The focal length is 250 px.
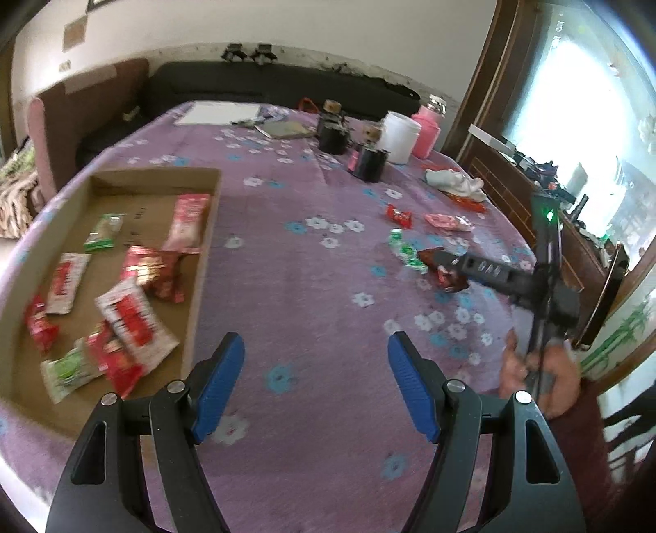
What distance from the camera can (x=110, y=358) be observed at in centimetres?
12.4

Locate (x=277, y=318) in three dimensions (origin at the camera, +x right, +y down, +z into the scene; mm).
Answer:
(-32, 41, 206)

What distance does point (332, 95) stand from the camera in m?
1.255

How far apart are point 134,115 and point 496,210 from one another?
1785mm

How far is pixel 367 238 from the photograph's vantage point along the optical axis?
30.7 centimetres

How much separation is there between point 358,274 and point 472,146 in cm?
149.2

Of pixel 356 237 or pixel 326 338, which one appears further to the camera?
pixel 356 237

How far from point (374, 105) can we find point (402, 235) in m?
1.403

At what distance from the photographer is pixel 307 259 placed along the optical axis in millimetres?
259

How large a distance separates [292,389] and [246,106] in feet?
2.268

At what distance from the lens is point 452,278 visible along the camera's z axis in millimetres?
260

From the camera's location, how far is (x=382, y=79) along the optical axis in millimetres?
1278

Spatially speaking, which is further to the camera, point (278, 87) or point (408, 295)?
point (278, 87)

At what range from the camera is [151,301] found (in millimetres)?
177

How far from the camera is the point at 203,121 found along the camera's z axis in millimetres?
469

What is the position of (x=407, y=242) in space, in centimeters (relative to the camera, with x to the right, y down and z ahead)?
(12.2, -3.5, 32.0)

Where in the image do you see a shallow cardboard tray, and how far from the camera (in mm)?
[201, 263], 182 mm

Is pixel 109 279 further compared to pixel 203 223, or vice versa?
pixel 203 223
